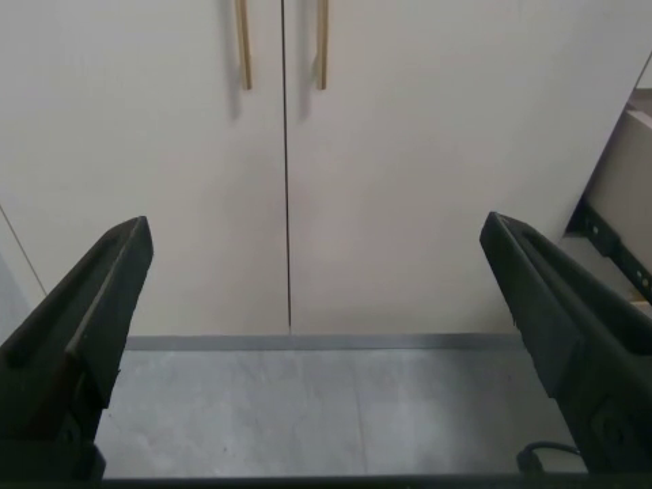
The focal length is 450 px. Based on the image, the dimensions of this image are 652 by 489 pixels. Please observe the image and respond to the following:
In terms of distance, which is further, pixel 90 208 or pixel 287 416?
pixel 287 416

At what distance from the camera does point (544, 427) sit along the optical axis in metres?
0.81

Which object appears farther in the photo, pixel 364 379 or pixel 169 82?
pixel 364 379

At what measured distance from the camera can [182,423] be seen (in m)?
0.76

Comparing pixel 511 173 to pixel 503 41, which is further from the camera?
pixel 511 173

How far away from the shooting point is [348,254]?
683mm

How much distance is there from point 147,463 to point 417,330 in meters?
0.51

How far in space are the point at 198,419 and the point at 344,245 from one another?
1.350 feet

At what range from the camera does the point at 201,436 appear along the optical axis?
0.75 m

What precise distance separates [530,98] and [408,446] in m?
0.57

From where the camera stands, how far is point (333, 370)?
857mm

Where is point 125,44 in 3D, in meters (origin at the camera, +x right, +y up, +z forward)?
(-0.218, 0.218, 0.467)

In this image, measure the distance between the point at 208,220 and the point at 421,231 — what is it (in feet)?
1.01

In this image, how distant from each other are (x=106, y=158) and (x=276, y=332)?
0.40 metres

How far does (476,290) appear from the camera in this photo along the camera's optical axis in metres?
0.75

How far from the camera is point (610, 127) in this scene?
22.80 inches

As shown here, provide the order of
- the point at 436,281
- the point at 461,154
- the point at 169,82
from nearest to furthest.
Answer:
1. the point at 169,82
2. the point at 461,154
3. the point at 436,281

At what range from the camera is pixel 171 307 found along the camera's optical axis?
72.6 cm

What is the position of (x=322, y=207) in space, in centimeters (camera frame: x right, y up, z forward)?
(-0.6, 5.2, 62.4)

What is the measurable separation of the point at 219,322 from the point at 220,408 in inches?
6.47

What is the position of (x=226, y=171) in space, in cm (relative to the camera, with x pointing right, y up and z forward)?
(-13.1, 9.5, 57.6)

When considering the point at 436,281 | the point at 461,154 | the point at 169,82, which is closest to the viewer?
the point at 169,82

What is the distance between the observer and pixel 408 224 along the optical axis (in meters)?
0.66
